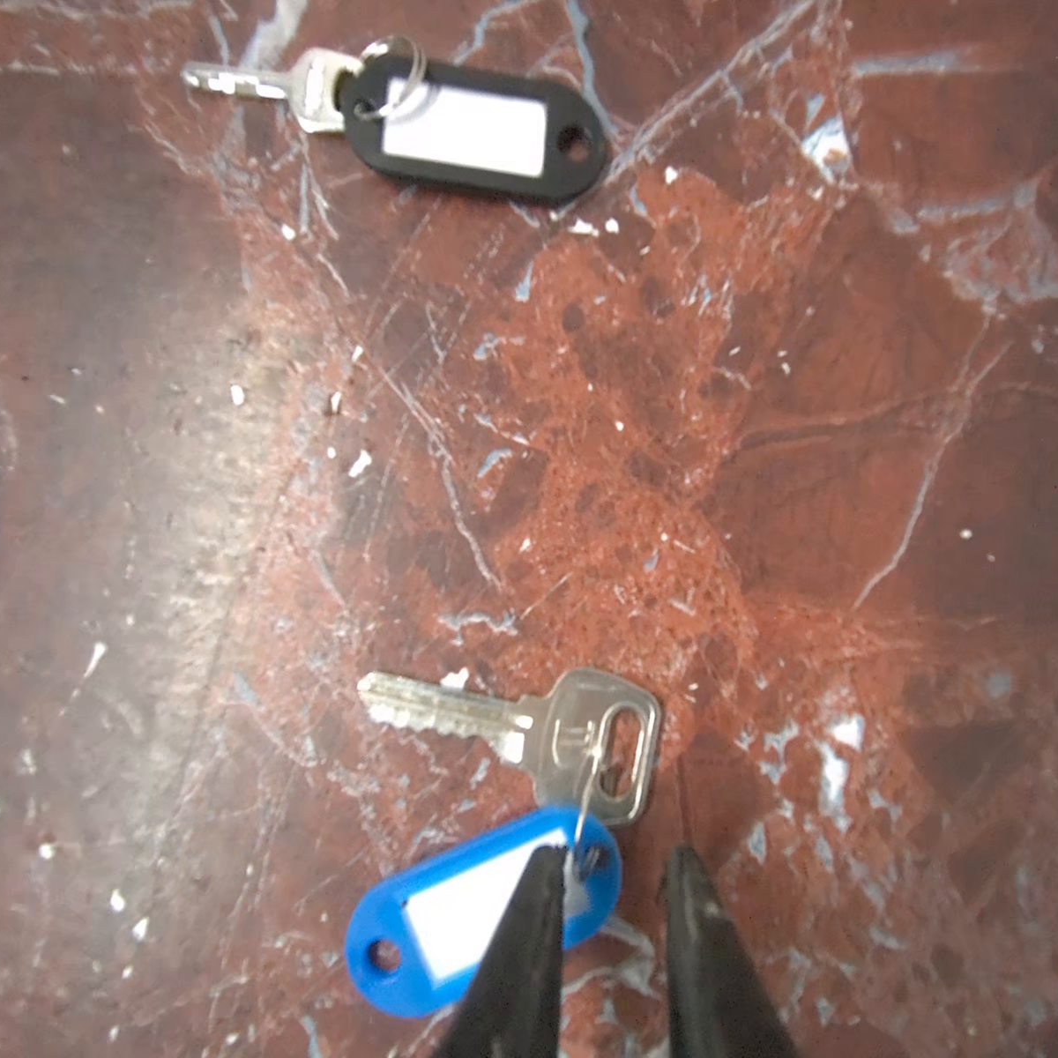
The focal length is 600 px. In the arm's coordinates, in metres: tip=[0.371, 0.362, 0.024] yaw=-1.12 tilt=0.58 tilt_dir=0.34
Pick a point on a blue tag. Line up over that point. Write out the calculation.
Blue tag: at (424, 924)
Where the gripper would land: (596, 846)
Gap right in the picture ~ -0.029 m
Gap up in the picture ~ -0.012 m
Picture right, in the arm's axes = (cos(yaw), sin(yaw)) = (cos(-1.12), sin(-1.12)) = (0.436, -0.900)
Picture up, in the arm's axes = (-sin(yaw), cos(yaw)) = (0.900, 0.436)
Move = gap right * picture right + gap up * picture up = -0.029 * (0.436, -0.900) + (-0.012) * (0.900, 0.436) = (-0.023, 0.021) m
Goal = tip + move = (0.371, 0.362) + (-0.023, 0.021) = (0.348, 0.383) m
Length of the move = sqrt((-0.023)**2 + 0.021**2) = 0.031 m
Lined up before the move (within 0.02 m)? 0.031 >= 0.02, so no
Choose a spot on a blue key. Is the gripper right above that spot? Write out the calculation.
Blue key: at (587, 741)
Where the gripper would land: (596, 846)
Gap right in the picture ~ -0.001 m
Gap up in the picture ~ 0.017 m
Picture right, in the arm's axes = (cos(yaw), sin(yaw)) = (cos(-1.12), sin(-1.12)) = (0.436, -0.900)
Picture up, in the arm's axes = (-sin(yaw), cos(yaw)) = (0.900, 0.436)
Move = gap right * picture right + gap up * picture up = -0.001 * (0.436, -0.900) + 0.017 * (0.900, 0.436) = (0.015, 0.008) m
Goal = tip + move = (0.371, 0.362) + (0.015, 0.008) = (0.386, 0.370) m
Length of the move = sqrt(0.015**2 + 0.008**2) = 0.017 m
Lined up (within 0.02 m)? 0.017 < 0.02, so yes
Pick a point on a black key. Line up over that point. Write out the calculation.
Black key: at (480, 129)
Where the gripper would land: (596, 846)
Gap right in the picture ~ -0.021 m
Gap up in the picture ~ 0.124 m
Picture right, in the arm's axes = (cos(yaw), sin(yaw)) = (cos(-1.12), sin(-1.12)) = (0.436, -0.900)
Picture up, in the arm's axes = (-sin(yaw), cos(yaw)) = (0.900, 0.436)
Move = gap right * picture right + gap up * picture up = -0.021 * (0.436, -0.900) + 0.124 * (0.900, 0.436) = (0.102, 0.073) m
Goal = tip + move = (0.371, 0.362) + (0.102, 0.073) = (0.473, 0.435) m
Length of the move = sqrt(0.102**2 + 0.073**2) = 0.125 m
Lined up before the move (within 0.02 m)? 0.125 >= 0.02, so no
